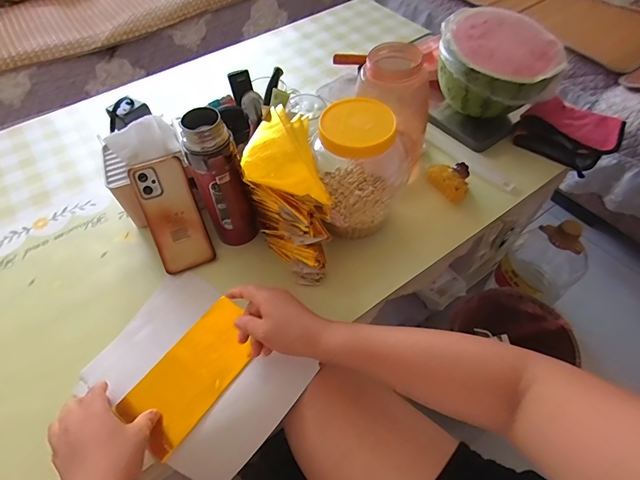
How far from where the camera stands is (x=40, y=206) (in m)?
0.663

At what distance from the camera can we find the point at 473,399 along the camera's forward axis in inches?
14.54

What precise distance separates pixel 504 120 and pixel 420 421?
1.840 feet

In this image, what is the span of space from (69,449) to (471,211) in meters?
0.609

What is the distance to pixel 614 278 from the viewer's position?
1.101 m

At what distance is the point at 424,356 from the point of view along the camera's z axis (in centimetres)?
38.6

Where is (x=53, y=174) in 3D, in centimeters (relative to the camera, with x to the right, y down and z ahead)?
(-49.7, -12.2, 70.1)

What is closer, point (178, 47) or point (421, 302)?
point (421, 302)

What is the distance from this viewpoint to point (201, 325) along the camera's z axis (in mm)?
528

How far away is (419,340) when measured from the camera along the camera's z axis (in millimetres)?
393

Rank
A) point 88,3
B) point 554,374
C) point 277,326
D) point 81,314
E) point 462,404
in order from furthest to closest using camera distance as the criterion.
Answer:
point 88,3 → point 81,314 → point 277,326 → point 462,404 → point 554,374

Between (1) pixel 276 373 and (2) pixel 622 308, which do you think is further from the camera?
(2) pixel 622 308

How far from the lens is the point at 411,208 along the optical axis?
622 mm

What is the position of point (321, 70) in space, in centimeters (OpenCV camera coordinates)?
(0.4, -38.9, 86.2)

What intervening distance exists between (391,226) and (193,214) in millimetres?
305

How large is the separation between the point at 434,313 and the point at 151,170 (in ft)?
2.282

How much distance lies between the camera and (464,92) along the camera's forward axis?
0.641 m

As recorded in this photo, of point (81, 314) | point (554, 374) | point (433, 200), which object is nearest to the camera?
point (554, 374)

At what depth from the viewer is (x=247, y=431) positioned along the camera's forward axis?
468 mm

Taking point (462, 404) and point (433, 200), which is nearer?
point (462, 404)

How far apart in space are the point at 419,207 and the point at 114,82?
1108 mm

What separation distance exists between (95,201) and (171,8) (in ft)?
2.905

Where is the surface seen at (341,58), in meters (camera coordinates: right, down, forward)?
(0.047, -0.400, 0.826)
